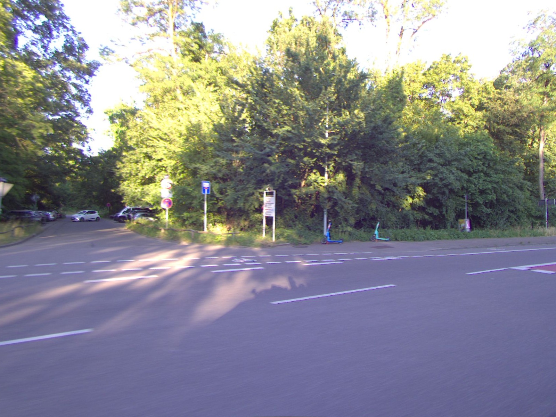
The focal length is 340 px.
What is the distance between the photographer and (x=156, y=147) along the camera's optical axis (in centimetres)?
2411

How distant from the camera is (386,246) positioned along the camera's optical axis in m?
16.2

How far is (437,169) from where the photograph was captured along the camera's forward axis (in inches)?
909

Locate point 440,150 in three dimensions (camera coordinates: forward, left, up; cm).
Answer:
(2340, -1124, 387)

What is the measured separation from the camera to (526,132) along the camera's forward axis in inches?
1407

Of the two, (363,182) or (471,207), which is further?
(471,207)

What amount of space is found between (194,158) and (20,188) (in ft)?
51.3

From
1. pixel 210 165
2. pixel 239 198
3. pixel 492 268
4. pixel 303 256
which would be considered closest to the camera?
pixel 492 268

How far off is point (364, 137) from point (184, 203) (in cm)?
1139

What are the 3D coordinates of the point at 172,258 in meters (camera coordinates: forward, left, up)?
(11.25, 3.43, -1.56)

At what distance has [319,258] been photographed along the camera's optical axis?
38.4 ft

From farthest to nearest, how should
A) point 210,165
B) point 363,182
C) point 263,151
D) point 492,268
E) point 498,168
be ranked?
point 498,168 > point 210,165 > point 363,182 > point 263,151 > point 492,268

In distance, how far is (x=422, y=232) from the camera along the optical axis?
70.5 feet

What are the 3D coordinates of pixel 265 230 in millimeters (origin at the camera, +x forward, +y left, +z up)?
(19727, 727, -1225)

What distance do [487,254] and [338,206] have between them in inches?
301

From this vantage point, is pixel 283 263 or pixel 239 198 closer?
pixel 283 263

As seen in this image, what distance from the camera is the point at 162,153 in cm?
2282

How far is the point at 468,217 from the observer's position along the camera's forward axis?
29.1 metres

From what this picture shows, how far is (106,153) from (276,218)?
51.7m

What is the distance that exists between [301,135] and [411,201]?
11365 mm

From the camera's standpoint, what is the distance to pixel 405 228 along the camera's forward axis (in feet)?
69.9

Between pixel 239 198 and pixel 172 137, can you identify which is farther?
pixel 172 137

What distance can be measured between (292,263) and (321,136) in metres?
8.21
